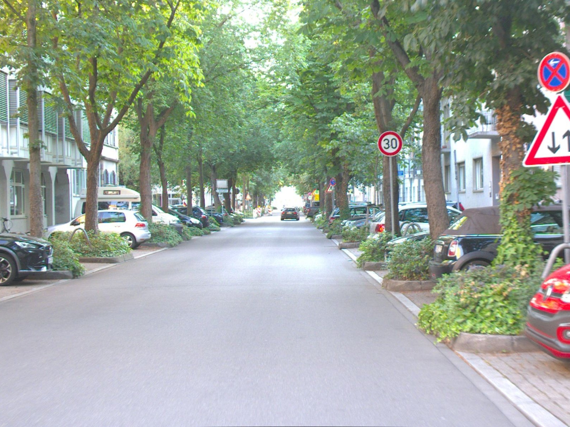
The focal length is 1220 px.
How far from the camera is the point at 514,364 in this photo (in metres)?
11.5

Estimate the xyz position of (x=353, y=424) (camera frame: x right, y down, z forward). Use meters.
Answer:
(0.47, 1.43, 8.33)

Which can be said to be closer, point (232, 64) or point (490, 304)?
point (490, 304)

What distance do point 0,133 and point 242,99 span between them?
19081 millimetres

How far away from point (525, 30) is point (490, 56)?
2.35 m

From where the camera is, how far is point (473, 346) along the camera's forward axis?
12.3 metres

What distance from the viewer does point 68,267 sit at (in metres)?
27.0

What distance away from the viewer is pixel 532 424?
333 inches

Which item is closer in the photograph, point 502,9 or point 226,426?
point 226,426

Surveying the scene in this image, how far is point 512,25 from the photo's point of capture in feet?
46.7

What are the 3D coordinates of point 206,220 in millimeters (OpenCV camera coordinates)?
(-4309, 366, 66609)

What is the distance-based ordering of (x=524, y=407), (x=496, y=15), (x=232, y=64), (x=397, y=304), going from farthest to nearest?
1. (x=232, y=64)
2. (x=397, y=304)
3. (x=496, y=15)
4. (x=524, y=407)

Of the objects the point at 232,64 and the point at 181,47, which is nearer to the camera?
the point at 181,47

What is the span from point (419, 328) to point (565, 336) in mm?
4733

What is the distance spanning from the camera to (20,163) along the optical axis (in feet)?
164

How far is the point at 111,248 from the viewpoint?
3461 centimetres

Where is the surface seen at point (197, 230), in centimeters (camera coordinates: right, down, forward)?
(-411, 78, 5721)

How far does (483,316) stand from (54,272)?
15.6 meters

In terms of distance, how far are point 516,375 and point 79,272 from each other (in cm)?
1761

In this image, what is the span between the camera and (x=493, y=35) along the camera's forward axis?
13.4 metres

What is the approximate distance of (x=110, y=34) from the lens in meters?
25.9

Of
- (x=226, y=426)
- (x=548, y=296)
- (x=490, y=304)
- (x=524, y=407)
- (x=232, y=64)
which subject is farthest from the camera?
(x=232, y=64)

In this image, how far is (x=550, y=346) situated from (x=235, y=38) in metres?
36.1
